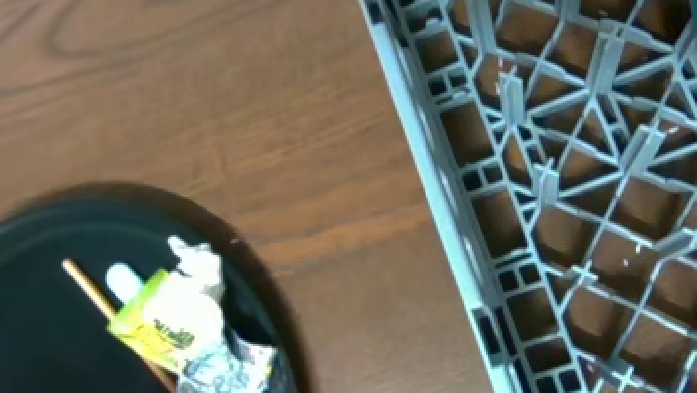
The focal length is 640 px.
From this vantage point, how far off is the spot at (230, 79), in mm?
Approx. 485 mm.
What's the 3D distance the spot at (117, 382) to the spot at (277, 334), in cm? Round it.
Approx. 14 cm.
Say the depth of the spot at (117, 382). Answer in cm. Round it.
Approx. 46 cm.
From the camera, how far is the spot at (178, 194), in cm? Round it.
Approx. 48 cm.
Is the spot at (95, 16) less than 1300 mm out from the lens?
Yes.
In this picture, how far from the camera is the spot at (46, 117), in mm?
Approx. 527 mm.
